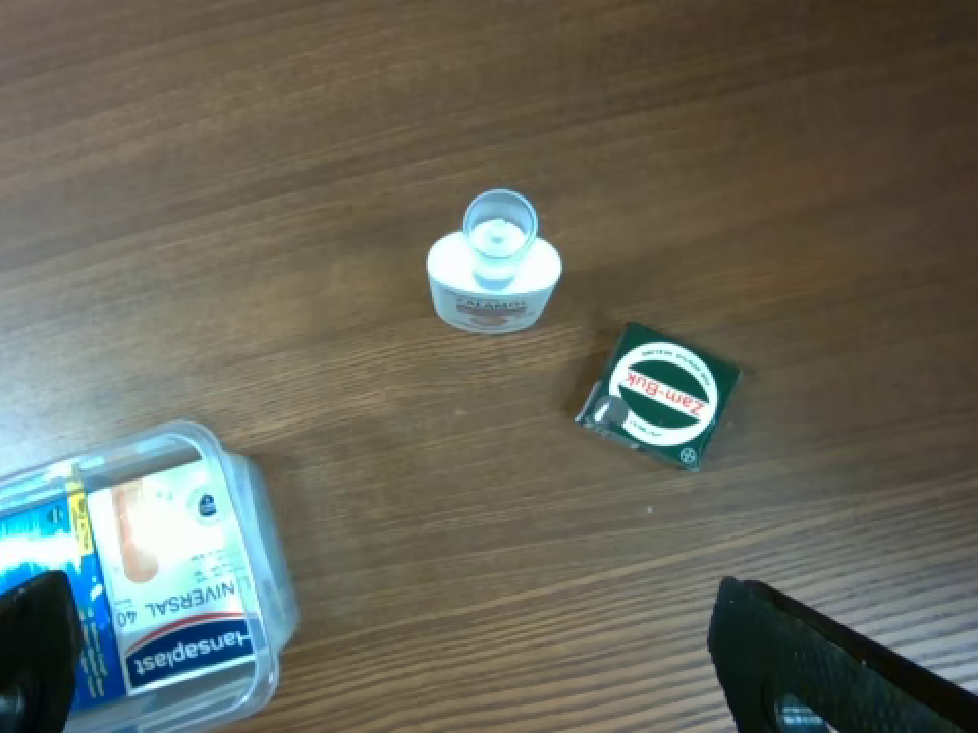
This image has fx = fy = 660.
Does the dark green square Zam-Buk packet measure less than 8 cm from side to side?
yes
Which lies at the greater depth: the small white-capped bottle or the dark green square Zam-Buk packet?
the dark green square Zam-Buk packet
